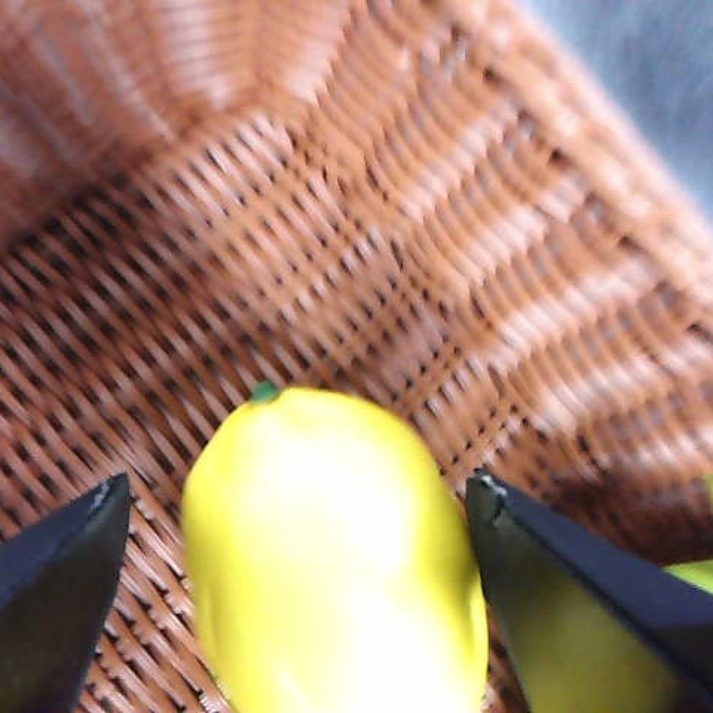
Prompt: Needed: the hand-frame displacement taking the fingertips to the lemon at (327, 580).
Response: 0.4 cm right, 0.2 cm down, 2.3 cm back

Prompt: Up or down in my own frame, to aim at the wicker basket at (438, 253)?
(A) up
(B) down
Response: (A)

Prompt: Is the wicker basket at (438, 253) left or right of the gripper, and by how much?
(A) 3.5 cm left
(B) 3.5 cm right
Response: (B)

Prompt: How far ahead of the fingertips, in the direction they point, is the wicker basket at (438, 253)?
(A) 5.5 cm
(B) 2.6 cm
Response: (A)

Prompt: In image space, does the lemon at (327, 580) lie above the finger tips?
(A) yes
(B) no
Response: (B)

